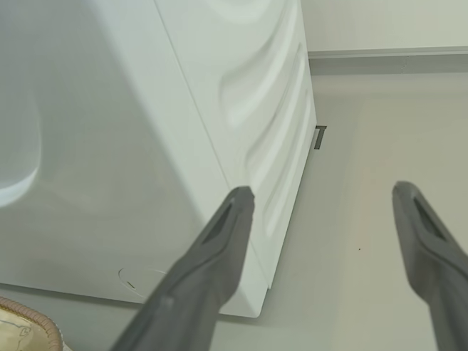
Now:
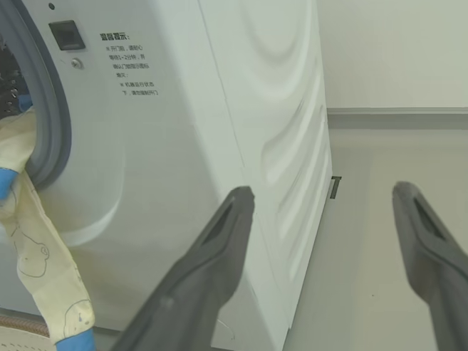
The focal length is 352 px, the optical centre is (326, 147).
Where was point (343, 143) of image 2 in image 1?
[327, 90]
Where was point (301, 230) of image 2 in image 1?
[280, 181]
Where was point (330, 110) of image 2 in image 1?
[312, 54]
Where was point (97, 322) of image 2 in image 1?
[58, 288]
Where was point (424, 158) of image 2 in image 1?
[416, 104]
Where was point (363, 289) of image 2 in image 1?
[350, 243]
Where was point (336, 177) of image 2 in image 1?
[321, 127]
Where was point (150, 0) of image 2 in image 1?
out of view
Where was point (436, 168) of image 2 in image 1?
[428, 114]
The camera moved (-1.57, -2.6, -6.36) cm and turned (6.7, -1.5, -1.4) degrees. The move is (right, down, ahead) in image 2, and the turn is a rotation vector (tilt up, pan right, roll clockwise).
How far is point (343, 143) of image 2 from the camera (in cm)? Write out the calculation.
Match in image 1: (327, 90)
Lens distortion: small
Without the rotation = (327, 90) rotated by (-6.7, 1.5, 1.4) degrees = (337, 132)
Shift in y = 132 − 143 = -11 px
Pixels from centre = 132 − 147 = -15 px
Depth = (focal length × move down − pixels from centre × move ahead) ÷ shift = (352 × (-2.6) − (-15) × (-6.36)) ÷ (-11) = (-915.2 − 95.4) ÷ (-11) = -1010.6 ÷ (-11) = 91.9 cm
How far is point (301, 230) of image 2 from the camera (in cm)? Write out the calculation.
Match in image 1: (280, 181)
Lens distortion: small
Without the rotation = (280, 181) rotated by (-6.7, 1.5, 1.4) degrees = (287, 222)
Shift in x = 287 − 301 = -14 px
Pixels from centre = 287 − 326 = -39 px
Depth = (focal length × move right − pixels from centre × move ahead) ÷ shift = (352 × (-1.57) − (-39) × (-6.36)) ÷ (-14) = (-552.64 − 248.04) ÷ (-14) = -800.68 ÷ (-14) = 57.2 cm
